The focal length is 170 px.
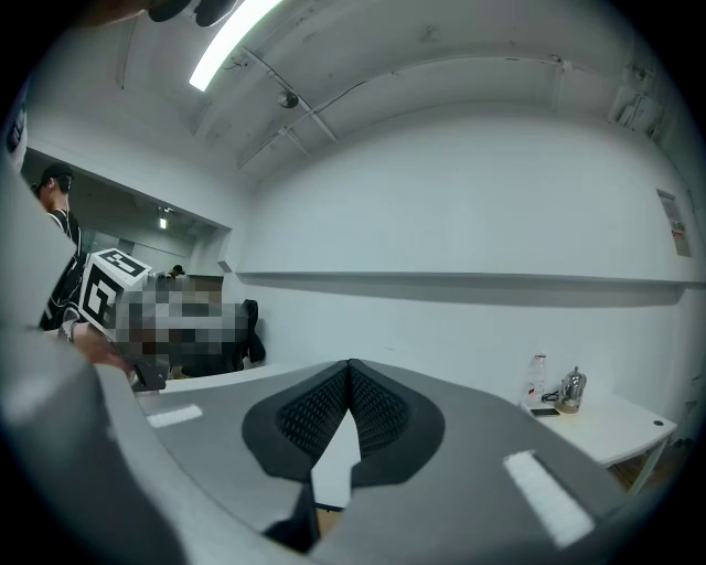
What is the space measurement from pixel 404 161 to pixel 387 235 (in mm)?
607

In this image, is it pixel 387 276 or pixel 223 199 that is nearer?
pixel 387 276

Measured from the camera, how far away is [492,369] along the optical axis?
702 mm

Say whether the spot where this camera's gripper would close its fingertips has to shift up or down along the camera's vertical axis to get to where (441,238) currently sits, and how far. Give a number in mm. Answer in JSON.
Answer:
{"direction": "up", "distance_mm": 287}

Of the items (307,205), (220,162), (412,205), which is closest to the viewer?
(412,205)

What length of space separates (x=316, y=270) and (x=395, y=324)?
2.253ft

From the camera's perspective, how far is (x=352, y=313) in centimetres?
118.1

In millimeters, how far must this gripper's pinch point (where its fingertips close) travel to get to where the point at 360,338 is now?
1071

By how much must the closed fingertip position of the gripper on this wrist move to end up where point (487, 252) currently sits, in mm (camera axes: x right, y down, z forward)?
(683, -202, 603)

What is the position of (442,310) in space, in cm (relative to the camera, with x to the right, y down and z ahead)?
(52.0, 17.1, 90.2)

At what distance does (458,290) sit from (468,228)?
1.158ft

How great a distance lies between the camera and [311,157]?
1.618m

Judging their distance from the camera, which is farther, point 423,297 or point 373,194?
point 373,194

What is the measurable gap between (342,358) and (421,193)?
4.083ft

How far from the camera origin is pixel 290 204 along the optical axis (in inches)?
62.44

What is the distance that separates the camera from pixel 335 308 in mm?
1258

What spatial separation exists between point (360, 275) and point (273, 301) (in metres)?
1.054

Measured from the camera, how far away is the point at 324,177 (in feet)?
4.628

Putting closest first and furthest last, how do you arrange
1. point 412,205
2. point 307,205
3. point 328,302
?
point 412,205 < point 328,302 < point 307,205

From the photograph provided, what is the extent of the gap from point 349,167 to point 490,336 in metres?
1.614

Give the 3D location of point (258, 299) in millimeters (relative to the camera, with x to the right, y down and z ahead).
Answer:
(-1123, 214, 1799)

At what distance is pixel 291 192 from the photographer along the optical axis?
1.637 meters

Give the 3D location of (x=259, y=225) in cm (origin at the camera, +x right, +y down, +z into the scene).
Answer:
(-116.9, -69.2, 184.8)

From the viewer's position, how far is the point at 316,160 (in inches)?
61.27

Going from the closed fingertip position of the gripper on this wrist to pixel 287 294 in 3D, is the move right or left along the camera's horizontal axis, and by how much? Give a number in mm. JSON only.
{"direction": "left", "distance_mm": 644}

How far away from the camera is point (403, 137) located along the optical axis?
42.22 inches

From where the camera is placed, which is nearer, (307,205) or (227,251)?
(307,205)
